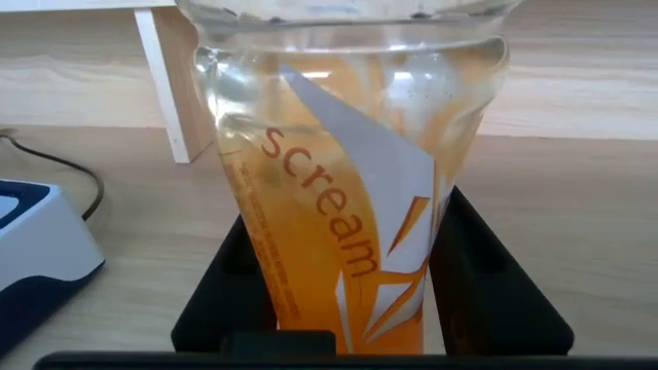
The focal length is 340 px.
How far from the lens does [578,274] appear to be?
0.224 meters

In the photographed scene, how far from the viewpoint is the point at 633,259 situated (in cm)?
23.5

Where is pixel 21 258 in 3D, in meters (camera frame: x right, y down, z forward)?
(-0.169, 0.037, 0.182)

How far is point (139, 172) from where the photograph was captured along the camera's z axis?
1.190ft

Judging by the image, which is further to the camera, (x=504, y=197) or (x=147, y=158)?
(x=147, y=158)

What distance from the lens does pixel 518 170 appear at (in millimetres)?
336

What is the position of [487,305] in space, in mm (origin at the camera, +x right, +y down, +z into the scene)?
(34, 24, 70)

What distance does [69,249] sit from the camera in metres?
0.209

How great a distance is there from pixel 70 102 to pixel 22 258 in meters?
0.394

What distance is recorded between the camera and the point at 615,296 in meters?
0.209

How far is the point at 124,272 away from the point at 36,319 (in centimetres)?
5.2

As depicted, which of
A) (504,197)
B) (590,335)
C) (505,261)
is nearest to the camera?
(505,261)

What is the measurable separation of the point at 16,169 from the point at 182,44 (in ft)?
0.781

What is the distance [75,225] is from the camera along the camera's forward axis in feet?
0.694

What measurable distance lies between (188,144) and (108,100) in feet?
0.615

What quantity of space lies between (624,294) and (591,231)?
0.204 feet

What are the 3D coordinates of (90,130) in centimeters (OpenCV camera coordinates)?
(-34.1, -8.7, 47.6)

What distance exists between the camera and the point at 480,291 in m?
0.074

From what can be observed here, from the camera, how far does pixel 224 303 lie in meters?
0.073

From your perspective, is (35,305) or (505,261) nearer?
(505,261)

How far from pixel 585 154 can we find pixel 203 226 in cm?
39.6

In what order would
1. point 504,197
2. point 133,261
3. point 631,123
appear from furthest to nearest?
1. point 631,123
2. point 504,197
3. point 133,261
